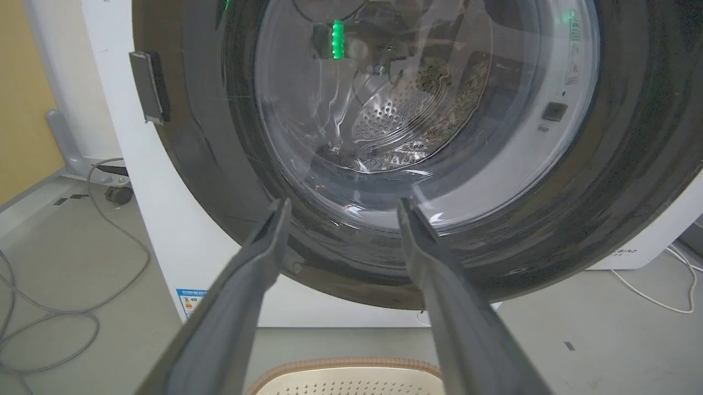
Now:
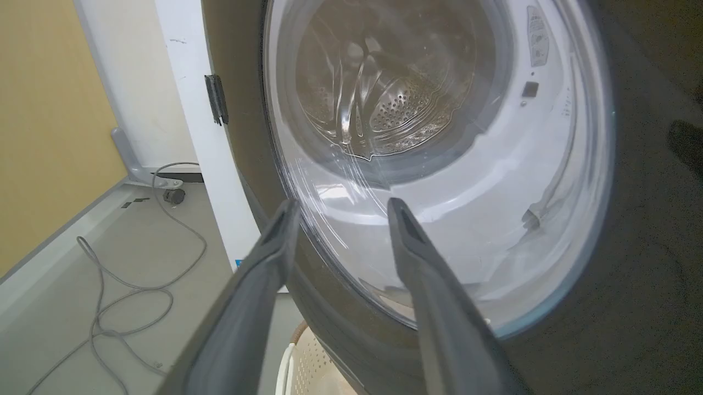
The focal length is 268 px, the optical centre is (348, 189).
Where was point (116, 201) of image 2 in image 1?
[49, 195]
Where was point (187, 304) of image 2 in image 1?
[115, 335]
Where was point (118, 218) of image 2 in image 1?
[48, 216]
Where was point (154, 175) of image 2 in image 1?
[93, 169]
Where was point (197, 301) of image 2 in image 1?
[128, 332]
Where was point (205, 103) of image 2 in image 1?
[132, 91]
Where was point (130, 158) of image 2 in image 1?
[68, 146]
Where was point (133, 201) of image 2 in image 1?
[69, 197]
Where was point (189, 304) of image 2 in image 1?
[118, 335]
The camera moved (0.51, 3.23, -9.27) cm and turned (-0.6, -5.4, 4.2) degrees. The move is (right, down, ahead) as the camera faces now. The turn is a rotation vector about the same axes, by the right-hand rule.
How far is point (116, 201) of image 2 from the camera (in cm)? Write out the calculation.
Match in image 1: (49, 195)
Lens distortion: too large to triangulate
Estimated depth: about 92.2 cm
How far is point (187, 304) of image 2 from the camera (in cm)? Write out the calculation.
Match in image 1: (115, 335)
Lens distortion: too large to triangulate
Estimated depth: about 62.2 cm
